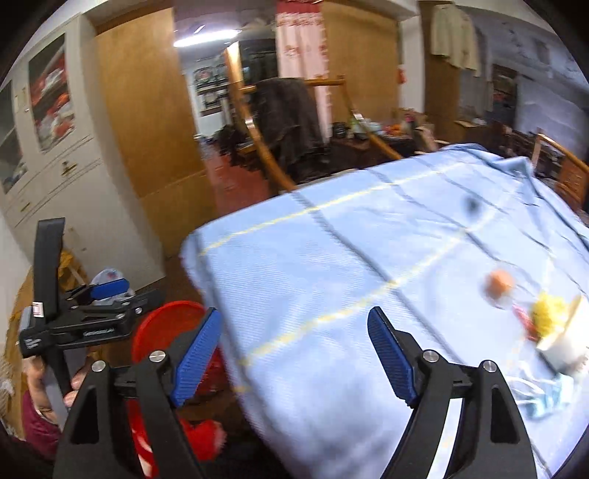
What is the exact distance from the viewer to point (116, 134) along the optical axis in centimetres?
95.3

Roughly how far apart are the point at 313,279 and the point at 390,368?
0.510 feet

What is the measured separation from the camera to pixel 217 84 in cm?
354.1

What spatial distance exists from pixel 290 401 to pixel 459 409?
14.4 centimetres

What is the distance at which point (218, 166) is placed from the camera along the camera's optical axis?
128.82 inches

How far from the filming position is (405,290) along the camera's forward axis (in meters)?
0.214

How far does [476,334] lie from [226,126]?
13.502ft

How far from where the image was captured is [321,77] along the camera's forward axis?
1.397 m

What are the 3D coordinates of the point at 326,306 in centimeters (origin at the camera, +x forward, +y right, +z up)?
(20.6, 2.9, -5.2)

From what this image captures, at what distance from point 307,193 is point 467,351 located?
1.029 feet

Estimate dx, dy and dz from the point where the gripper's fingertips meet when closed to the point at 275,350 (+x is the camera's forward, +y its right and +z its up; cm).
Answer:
(4.6, -1.8, -4.6)

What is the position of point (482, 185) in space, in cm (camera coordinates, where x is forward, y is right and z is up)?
(37.6, 43.0, 15.2)

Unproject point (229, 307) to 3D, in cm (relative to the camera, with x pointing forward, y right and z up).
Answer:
(20.9, -6.4, -5.5)

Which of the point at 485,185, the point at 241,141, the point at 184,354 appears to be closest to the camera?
the point at 184,354

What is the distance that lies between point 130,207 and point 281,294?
1.307 m

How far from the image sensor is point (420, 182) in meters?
0.377

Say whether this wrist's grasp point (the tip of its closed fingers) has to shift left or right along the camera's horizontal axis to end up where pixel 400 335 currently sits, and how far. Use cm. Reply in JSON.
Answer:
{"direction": "right", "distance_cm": 4.3}

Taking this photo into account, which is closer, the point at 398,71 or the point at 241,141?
the point at 398,71

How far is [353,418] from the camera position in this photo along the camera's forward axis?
129mm

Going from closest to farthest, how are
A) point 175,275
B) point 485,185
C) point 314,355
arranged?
point 314,355 < point 485,185 < point 175,275

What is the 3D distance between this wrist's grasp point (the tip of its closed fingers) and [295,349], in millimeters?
64

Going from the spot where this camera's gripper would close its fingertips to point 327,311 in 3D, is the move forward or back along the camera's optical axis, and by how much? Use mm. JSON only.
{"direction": "forward", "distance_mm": 73}

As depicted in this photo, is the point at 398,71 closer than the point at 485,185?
No

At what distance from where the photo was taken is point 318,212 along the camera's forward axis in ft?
1.042

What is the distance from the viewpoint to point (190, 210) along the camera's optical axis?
1550mm

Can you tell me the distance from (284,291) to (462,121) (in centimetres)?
255.9

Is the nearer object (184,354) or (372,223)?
(184,354)
